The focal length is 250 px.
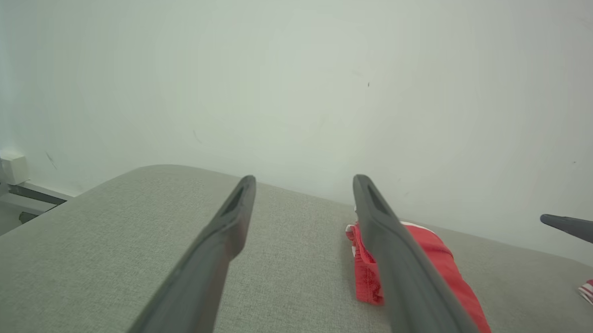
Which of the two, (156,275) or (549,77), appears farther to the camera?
(549,77)

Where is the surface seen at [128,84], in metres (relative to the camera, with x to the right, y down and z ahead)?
(-0.440, -0.214, 0.640)

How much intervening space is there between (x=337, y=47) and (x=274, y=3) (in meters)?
0.169

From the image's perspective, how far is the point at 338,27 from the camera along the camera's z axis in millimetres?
545

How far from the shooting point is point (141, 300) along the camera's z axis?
230 millimetres

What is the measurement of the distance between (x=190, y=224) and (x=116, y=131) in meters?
0.527

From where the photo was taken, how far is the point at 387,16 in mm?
527

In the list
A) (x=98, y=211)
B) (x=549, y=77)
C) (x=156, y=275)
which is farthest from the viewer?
(x=549, y=77)

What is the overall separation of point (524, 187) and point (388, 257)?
2.561 feet

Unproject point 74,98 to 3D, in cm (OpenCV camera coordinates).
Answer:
(-61.8, -19.0, 67.1)

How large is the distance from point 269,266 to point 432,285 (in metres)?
0.261

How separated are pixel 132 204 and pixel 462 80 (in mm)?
705

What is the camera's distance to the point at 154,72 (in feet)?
2.039

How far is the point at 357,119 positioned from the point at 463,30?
29.3cm

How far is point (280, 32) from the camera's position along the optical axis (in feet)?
1.841

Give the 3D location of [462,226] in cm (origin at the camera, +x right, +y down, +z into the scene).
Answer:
(46.9, 16.9, 65.5)

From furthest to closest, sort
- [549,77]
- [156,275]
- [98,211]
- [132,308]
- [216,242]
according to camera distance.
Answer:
1. [549,77]
2. [98,211]
3. [156,275]
4. [132,308]
5. [216,242]

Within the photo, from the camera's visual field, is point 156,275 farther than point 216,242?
Yes

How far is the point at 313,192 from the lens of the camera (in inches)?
26.53

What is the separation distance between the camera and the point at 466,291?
0.268 metres

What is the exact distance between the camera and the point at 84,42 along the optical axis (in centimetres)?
61.8

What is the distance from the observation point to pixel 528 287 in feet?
1.157
